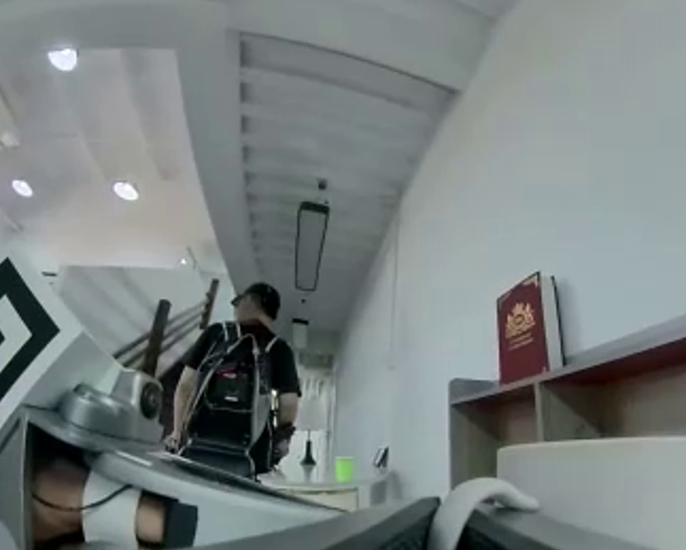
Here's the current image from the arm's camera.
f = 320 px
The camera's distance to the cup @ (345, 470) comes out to 0.95 m.
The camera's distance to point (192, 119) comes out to 1.81 m.
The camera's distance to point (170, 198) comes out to 3.73 m.
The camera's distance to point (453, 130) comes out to 1.47 m.
